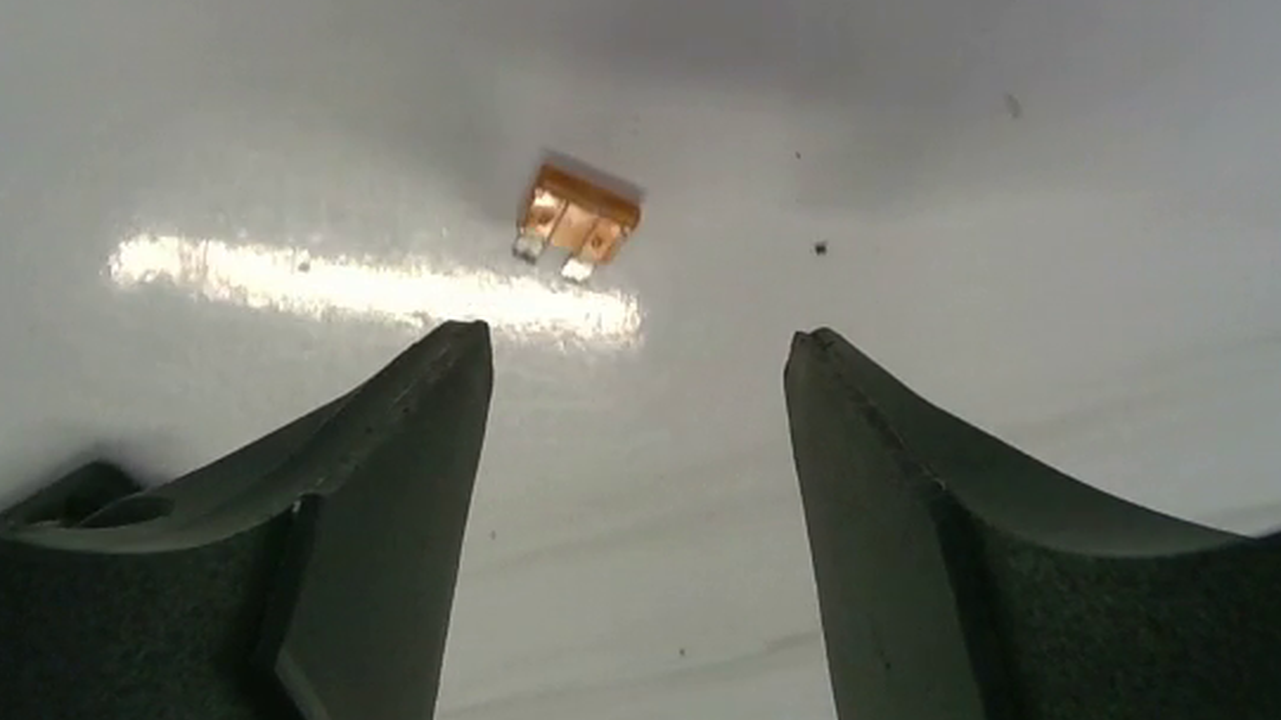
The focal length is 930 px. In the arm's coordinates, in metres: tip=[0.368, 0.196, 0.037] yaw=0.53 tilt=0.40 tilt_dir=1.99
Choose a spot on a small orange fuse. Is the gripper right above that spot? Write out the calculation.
Small orange fuse: at (571, 214)
Spot straight below the gripper: (619, 273)
Error right in the image ≈ -0.008 m
Error up in the image ≈ 0.013 m
Image right, in the arm's axes = (cos(yaw), sin(yaw)) = (cos(0.53), sin(0.53)) = (0.863, 0.506)
Image up, in the arm's axes = (-sin(yaw), cos(yaw)) = (-0.506, 0.863)
Move = error right · image right + error up · image up = -0.008 · (0.863, 0.506) + 0.013 · (-0.506, 0.863) = (-0.013, 0.007) m
New position = tip + move = (0.368, 0.196) + (-0.013, 0.007) = (0.355, 0.203) m
Distance to move = √((-0.013)² + 0.007²) = 0.015 m
Lined up (within 0.02 m)? 0.015 < 0.02, so yes
